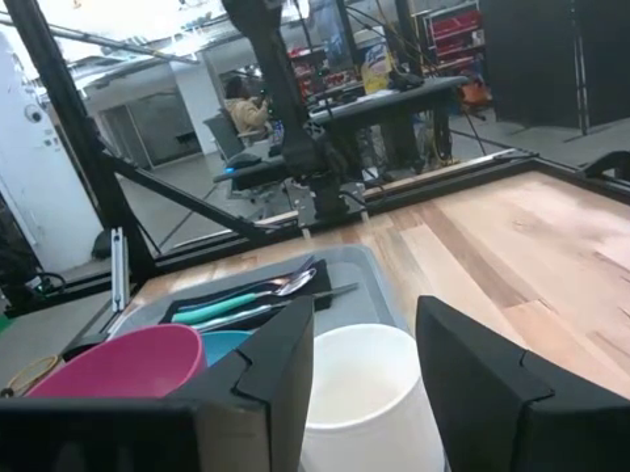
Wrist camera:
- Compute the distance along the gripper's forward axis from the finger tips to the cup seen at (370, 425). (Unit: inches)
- 3 in
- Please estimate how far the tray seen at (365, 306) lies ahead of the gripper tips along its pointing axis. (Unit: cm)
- 33 cm
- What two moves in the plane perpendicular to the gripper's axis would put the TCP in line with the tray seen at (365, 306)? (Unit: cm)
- 4 cm to the right / 19 cm down
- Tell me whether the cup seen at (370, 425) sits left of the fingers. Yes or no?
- no
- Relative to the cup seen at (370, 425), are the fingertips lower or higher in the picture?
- higher
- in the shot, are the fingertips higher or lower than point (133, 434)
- higher
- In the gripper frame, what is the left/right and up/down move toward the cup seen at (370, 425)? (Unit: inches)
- 1 in to the right / 4 in down
